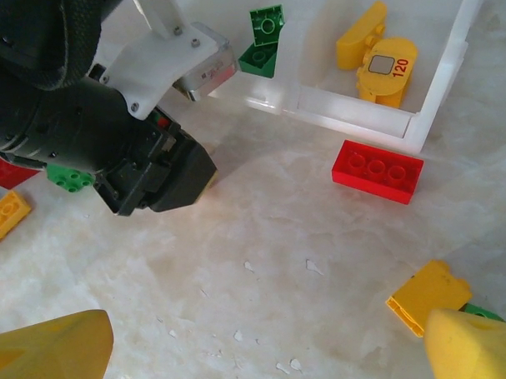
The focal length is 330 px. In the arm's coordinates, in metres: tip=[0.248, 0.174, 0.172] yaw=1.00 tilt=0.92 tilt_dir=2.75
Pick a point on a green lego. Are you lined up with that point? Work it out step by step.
Green lego: pixel (71, 180)
Spot straight below the gripper: (319, 345)
Offset right in the picture ≈ -0.236 m
Offset up in the picture ≈ 0.154 m
Picture right, in the arm's axes = (cos(yaw), sin(yaw)) = (cos(1.00), sin(1.00)) = (0.540, 0.841)
Picture up, in the arm's axes = (-sin(yaw), cos(yaw)) = (-0.841, 0.540)
Move = offset right × picture right + offset up × picture up = -0.236 × (0.540, 0.841) + 0.154 × (-0.841, 0.540) = (-0.257, -0.115) m
New position = tip + move = (0.248, 0.174) + (-0.257, -0.115) = (-0.009, 0.059) m
Length of the move = √((-0.257)² + (-0.115)²) = 0.282 m
Lined up (within 0.02 m)? 0.282 ≥ 0.02, so no
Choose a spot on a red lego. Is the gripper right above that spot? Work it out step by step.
Red lego: pixel (382, 173)
Spot straight below the gripper: (319, 345)
Offset right in the picture ≈ 0.060 m
Offset up in the picture ≈ 0.122 m
Picture right, in the arm's axes = (cos(yaw), sin(yaw)) = (cos(1.00), sin(1.00)) = (0.540, 0.841)
Picture up, in the arm's axes = (-sin(yaw), cos(yaw)) = (-0.841, 0.540)
Move = offset right × picture right + offset up × picture up = 0.060 × (0.540, 0.841) + 0.122 × (-0.841, 0.540) = (-0.070, 0.116) m
New position = tip + move = (0.248, 0.174) + (-0.070, 0.116) = (0.178, 0.290) m
Length of the move = √((-0.070)² + 0.116²) = 0.135 m
Lined up (within 0.02 m)? 0.135 ≥ 0.02, so no
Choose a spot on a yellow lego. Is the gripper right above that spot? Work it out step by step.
Yellow lego: pixel (365, 32)
Spot straight below the gripper: (319, 345)
Offset right in the picture ≈ 0.064 m
Offset up in the picture ≈ 0.259 m
Picture right, in the arm's axes = (cos(yaw), sin(yaw)) = (cos(1.00), sin(1.00)) = (0.540, 0.841)
Picture up, in the arm's axes = (-sin(yaw), cos(yaw)) = (-0.841, 0.540)
Move = offset right × picture right + offset up × picture up = 0.064 × (0.540, 0.841) + 0.259 × (-0.841, 0.540) = (-0.183, 0.194) m
New position = tip + move = (0.248, 0.174) + (-0.183, 0.194) = (0.065, 0.368) m
Length of the move = √((-0.183)² + 0.194²) = 0.267 m
Lined up (within 0.02 m)? 0.267 ≥ 0.02, so no
